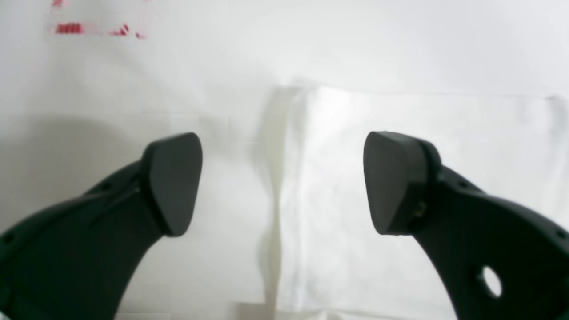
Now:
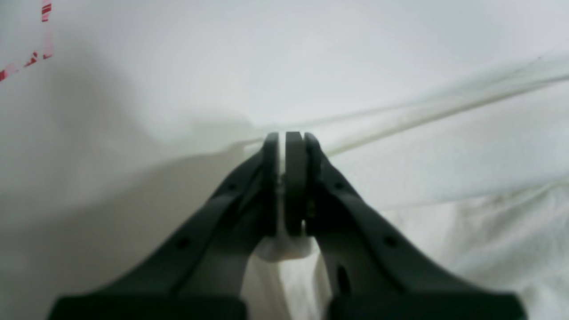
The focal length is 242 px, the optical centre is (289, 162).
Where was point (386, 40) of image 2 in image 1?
[428, 124]
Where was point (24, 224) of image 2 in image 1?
[63, 179]
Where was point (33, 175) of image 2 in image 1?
[86, 137]
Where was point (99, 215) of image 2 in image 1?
hidden
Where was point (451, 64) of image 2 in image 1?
[470, 160]
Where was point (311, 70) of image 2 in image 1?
[361, 127]
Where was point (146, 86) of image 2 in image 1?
[216, 94]
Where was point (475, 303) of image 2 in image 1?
on the gripper
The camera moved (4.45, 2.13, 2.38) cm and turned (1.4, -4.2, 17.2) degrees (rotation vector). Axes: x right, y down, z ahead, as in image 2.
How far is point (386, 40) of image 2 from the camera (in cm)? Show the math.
Same point in image 1: (428, 124)
Lens distortion: small
Corrected for the turn = (428, 124) rotated by (-1.4, 4.2, -17.2) degrees = (434, 85)
Parallax in x = 434 - 386 = 48 px
Pixels from centre = 434 - 289 = 145 px
Depth = (focal length * move right - pixels from centre * move ahead) / parallax = (242 * 4.45 - 145 * 2.38) / 48 = (1076.9 - 345.1) / 48 = 731.8 / 48 = 15.2 cm
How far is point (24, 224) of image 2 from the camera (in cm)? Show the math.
Same point in image 1: (63, 179)
Lens distortion: too large to triangulate
Depth by eye ≈ 17.2 cm
